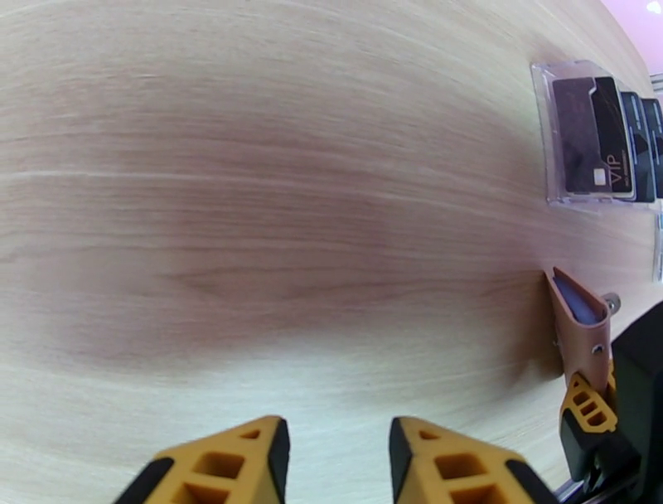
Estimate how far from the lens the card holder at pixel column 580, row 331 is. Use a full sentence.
The scene depth at the card holder at pixel column 580, row 331 is 0.143 meters.
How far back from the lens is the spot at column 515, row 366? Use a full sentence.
Relative to the camera, the spot at column 515, row 366 sits at a depth of 0.194 meters.
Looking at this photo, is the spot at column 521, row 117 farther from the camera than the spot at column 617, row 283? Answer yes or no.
No
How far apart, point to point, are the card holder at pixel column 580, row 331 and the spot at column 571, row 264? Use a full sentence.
Between the card holder at pixel column 580, row 331 and the spot at column 571, row 264, the distance is 0.093 meters.
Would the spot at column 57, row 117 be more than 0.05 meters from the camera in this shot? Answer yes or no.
Yes
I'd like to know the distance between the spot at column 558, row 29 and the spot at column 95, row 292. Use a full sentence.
The 3D distance between the spot at column 558, row 29 and the spot at column 95, row 292 comes to 0.398 meters.
